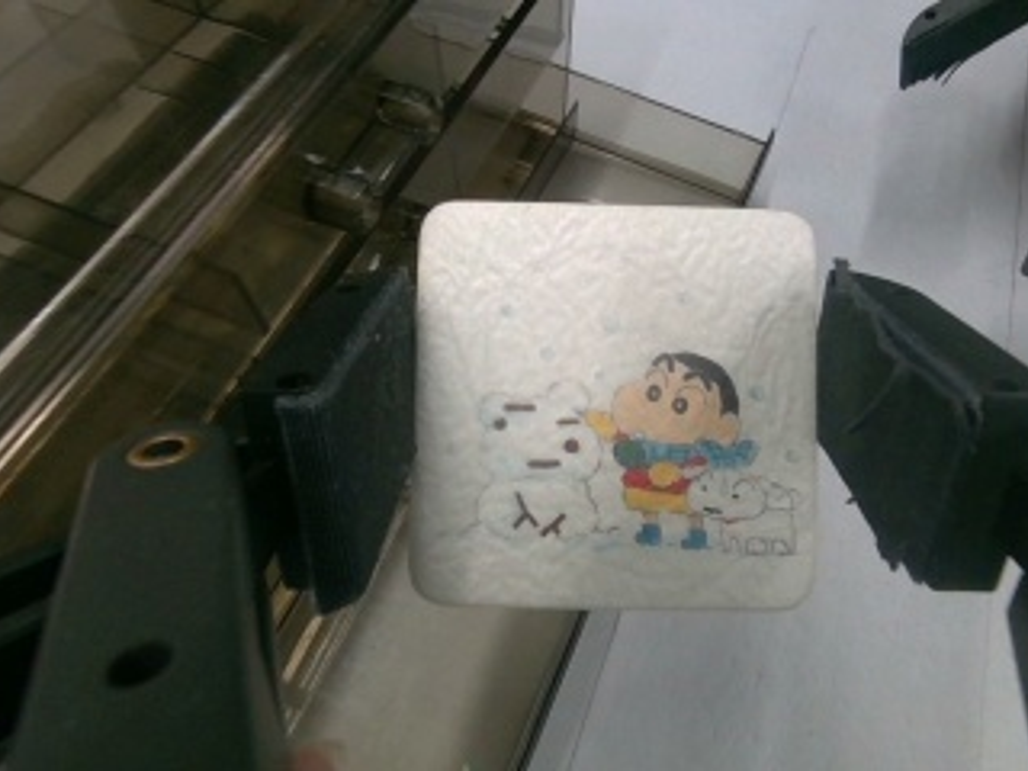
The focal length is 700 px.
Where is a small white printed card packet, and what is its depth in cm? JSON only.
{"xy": [611, 473], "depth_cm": 8.9}
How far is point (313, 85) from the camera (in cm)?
11.8
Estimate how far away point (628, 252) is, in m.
0.093
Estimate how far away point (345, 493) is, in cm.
7.2
